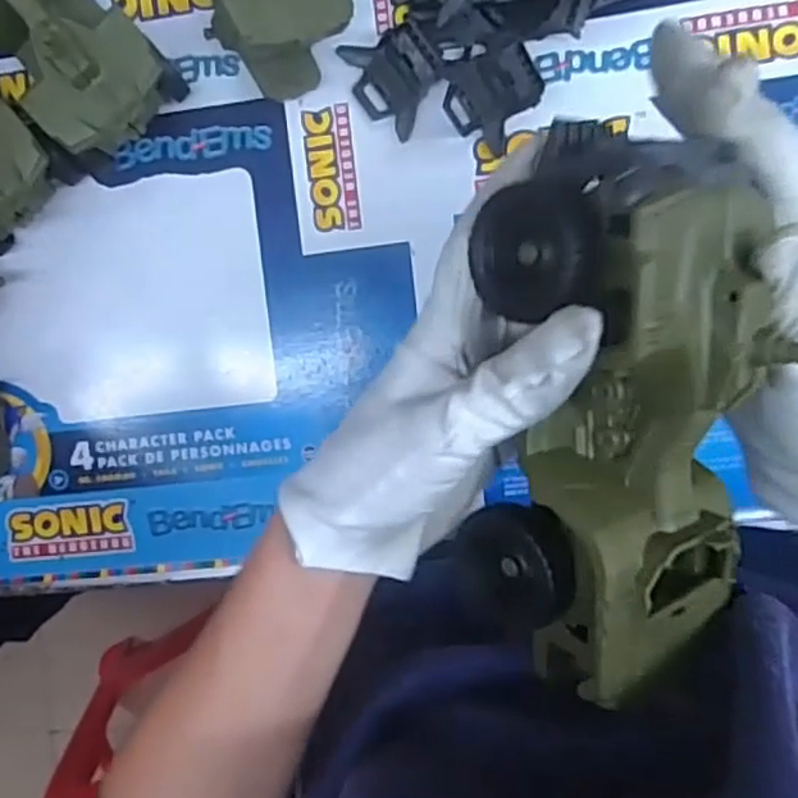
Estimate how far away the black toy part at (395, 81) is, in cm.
48.5
